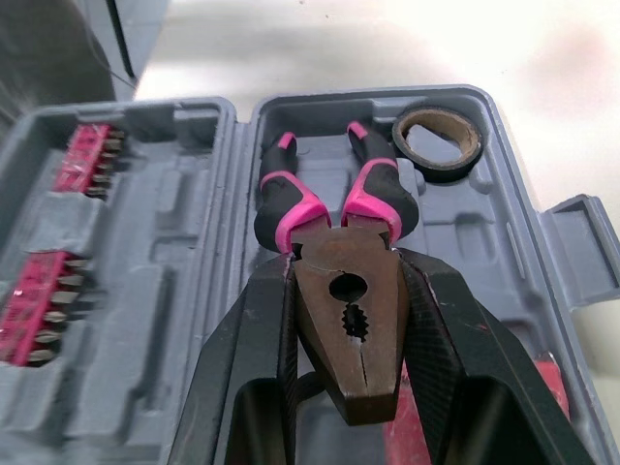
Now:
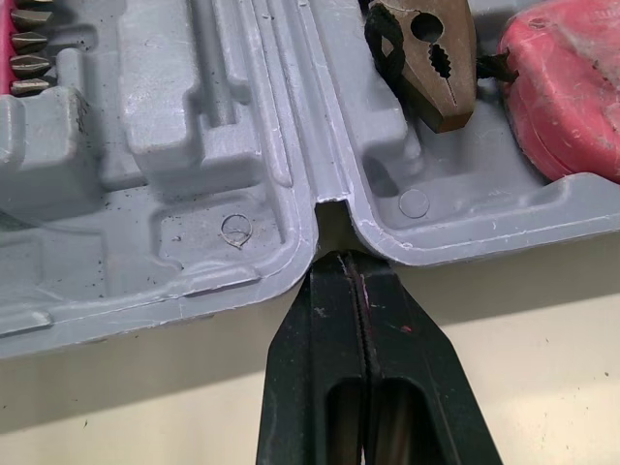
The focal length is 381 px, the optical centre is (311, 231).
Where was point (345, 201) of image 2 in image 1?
out of view
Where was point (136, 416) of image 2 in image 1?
out of view
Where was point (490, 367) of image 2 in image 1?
out of view
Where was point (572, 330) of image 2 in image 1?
out of view
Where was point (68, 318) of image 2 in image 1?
out of view
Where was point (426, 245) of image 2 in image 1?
out of view
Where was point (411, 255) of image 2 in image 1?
out of view
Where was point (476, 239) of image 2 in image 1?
out of view
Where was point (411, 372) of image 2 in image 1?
on the gripper
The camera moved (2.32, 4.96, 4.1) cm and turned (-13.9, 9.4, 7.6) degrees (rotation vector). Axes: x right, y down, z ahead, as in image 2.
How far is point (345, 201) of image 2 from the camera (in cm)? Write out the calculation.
In image 1: out of view, so can't triangulate
Depth ~ 8.4 cm
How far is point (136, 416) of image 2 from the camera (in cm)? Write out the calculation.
In image 1: out of view, so can't triangulate
Depth ~ 9.4 cm
